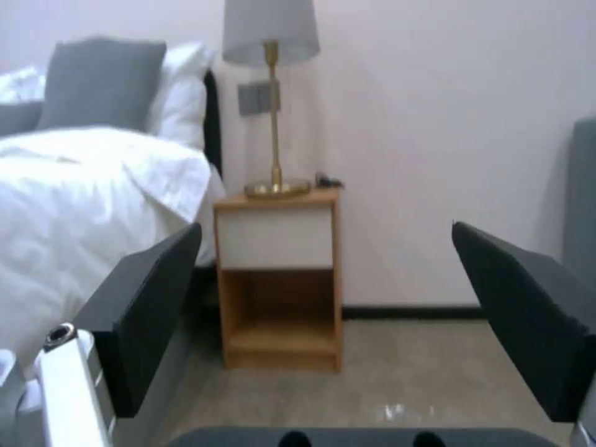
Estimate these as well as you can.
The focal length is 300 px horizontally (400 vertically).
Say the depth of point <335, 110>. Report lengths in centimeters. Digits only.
118.4
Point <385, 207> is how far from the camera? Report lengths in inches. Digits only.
47.2
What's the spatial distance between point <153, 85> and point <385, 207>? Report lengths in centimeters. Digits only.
89.8
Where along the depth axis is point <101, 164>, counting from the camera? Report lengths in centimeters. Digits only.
68.0
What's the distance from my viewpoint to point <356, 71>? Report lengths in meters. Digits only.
1.153
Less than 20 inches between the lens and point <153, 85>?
Nope.
